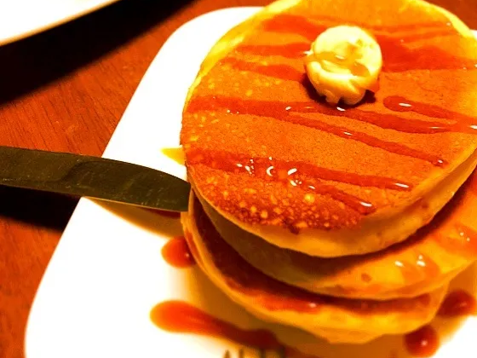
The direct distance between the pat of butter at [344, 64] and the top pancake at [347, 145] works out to 1.2 inches.
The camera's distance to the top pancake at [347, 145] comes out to 11.7 inches.
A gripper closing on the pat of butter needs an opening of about 1.0 inches.
